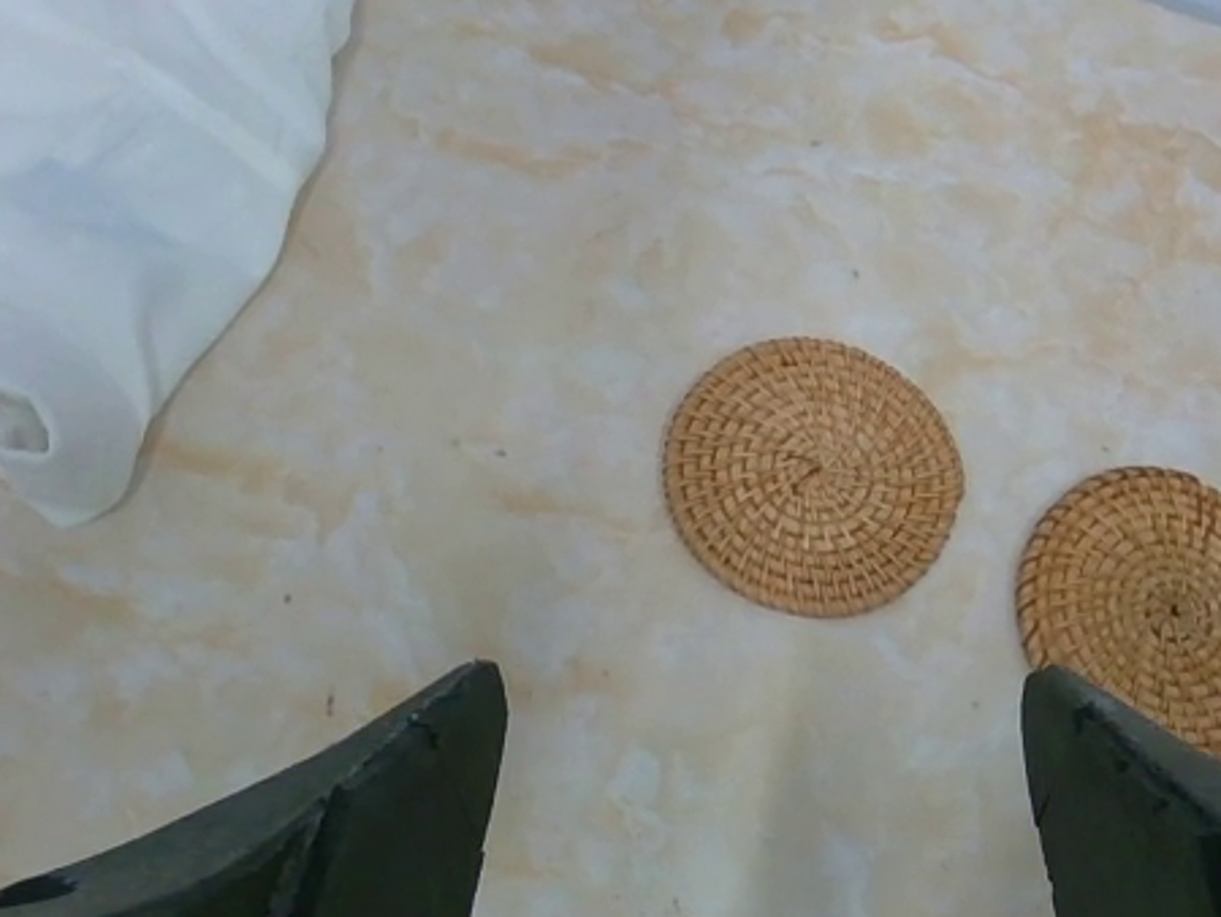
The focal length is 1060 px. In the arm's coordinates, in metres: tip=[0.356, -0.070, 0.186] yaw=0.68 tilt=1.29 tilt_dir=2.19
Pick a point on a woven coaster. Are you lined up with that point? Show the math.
Woven coaster: pixel (1162, 595)
Going straight down, the gripper lands at: (657, 857)
Gap right in the picture ≈ 0.165 m
Gap up in the picture ≈ 0.088 m
Picture right, in the arm's axes = (cos(yaw), sin(yaw)) = (cos(0.68), sin(0.68)) = (0.778, 0.629)
Picture up, in the arm's axes = (-sin(yaw), cos(yaw)) = (-0.629, 0.778)
Move = gap right * picture right + gap up * picture up = 0.165 * (0.778, 0.629) + 0.088 * (-0.629, 0.778) = (0.073, 0.172) m
New position = tip + move = (0.356, -0.070) + (0.073, 0.172) = (0.429, 0.102) m
Length of the move = sqrt(0.073^2 + 0.172^2) = 0.187 m
Lined up (within 0.02 m)? 0.187 >= 0.02, so no
